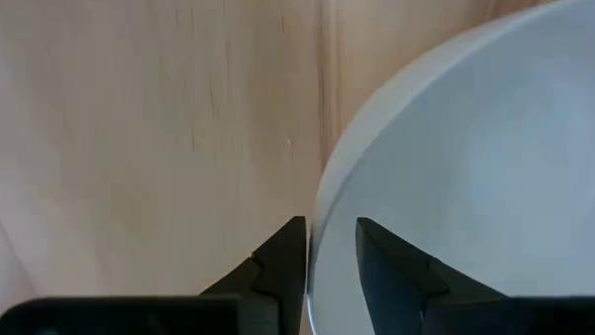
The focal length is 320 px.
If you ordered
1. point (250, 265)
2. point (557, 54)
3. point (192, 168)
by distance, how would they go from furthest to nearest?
point (192, 168) > point (557, 54) > point (250, 265)

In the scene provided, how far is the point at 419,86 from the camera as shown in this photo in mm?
106

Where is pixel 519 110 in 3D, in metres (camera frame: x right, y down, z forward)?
(0.089, -0.023, 0.127)

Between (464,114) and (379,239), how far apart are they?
7.1 cm

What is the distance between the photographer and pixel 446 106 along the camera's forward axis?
120 millimetres

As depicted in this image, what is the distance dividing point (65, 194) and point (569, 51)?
0.719ft

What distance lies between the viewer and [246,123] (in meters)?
0.144

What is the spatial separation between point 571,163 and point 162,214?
191mm

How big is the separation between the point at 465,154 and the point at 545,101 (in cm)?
3.6

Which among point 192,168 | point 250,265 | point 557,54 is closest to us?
point 250,265

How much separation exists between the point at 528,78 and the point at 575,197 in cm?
7.0

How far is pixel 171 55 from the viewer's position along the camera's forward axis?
5.19 inches

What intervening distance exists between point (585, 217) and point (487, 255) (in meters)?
0.049

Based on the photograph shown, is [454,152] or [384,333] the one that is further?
[454,152]

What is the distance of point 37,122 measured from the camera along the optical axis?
13.8 cm

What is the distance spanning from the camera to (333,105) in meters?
0.143

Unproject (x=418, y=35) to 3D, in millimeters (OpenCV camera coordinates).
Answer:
(50, -55, 134)

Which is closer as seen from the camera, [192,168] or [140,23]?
[140,23]

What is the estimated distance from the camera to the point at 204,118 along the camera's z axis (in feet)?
0.465

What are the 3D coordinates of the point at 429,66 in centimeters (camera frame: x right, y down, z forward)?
(4.7, -3.6, 11.4)

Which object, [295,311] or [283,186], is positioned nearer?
[295,311]

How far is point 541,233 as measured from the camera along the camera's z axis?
0.507 feet

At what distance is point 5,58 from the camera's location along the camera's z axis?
0.420 feet
